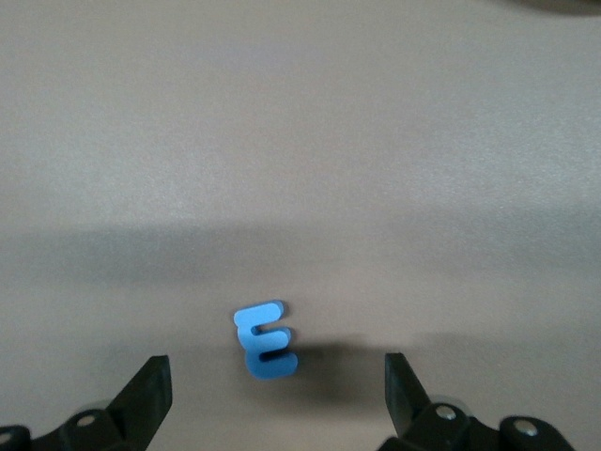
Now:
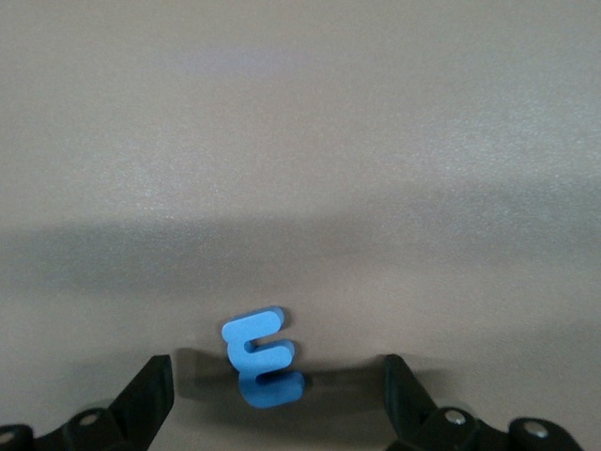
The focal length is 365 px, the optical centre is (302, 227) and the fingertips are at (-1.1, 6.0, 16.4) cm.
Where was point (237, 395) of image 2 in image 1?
[243, 369]
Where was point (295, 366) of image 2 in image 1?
[291, 347]
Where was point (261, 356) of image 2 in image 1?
[263, 339]
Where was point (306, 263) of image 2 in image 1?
[304, 266]
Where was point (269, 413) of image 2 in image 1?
[268, 385]
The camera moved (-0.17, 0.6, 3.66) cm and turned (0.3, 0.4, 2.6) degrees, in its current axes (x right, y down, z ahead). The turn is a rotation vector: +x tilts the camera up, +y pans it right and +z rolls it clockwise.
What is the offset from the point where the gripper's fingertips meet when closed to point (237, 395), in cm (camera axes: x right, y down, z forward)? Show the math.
In image 1: (243, 369)
Lens distortion: small
With the camera's turn undone = (243, 369) rotated by (-0.3, -0.4, -2.6) degrees = (247, 374)
Shift in y = 374 - 395 = -21 px
Pixels from centre = 374 - 227 = 147 px
Depth = (focal length · move down - pixels from centre · move ahead) / shift = (365 · 0.6 - 147 · 3.66) / (-21) = (219 - 538.02) / (-21) = -319.02 / (-21) = 15.2 cm
Right of the camera = (x - centre x) · depth / focal length = (237 - 302) · 15.2 / 365 = -2.7 cm
Down from the camera = (y - centre y) · depth / focal length = (395 - 227) · 15.2 / 365 = 7.0 cm
From the fingertips = (right, down, depth) - fingertips = (-2.7, 7.0, 15.2) - (-1.1, 6.0, 16.4) = (-1.6, 1.0, -1.2) cm
Would the fingertips close on that exact spot? yes
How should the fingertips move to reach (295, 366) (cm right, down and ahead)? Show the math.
In image 1: (291, 347)
Lens distortion: small
With the camera's turn undone = (291, 347) rotated by (-0.3, -0.4, -2.6) degrees = (294, 350)
Shift in y = 350 - 366 = -16 px
Pixels from centre = 350 - 227 = 123 px
Depth = (focal length · move down - pixels from centre · move ahead) / shift = (365 · 0.6 - 123 · 3.66) / (-16) = (219 - 450.18) / (-16) = -231.18 / (-16) = 14.4 cm
Right of the camera = (x - centre x) · depth / focal length = (295 - 302) · 14.4 / 365 = -0.3 cm
Down from the camera = (y - centre y) · depth / focal length = (366 - 227) · 14.4 / 365 = 5.5 cm
From the fingertips = (right, down, depth) - fingertips = (-0.3, 5.5, 14.4) - (-1.1, 6.0, 16.4) = (0.8, -0.5, -2.0) cm
Would the fingertips close on that exact spot? yes
